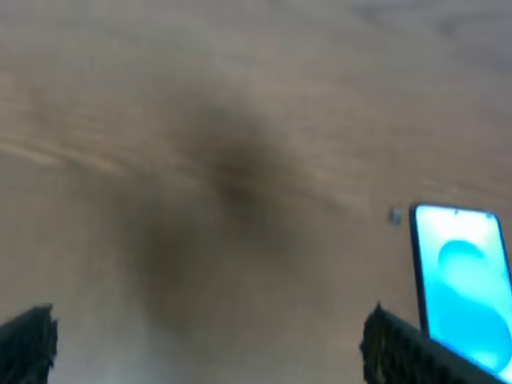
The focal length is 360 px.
What's the horizontal offset of the phone from the tool tip in this view?
=> Should be 7.7 inches to the right.
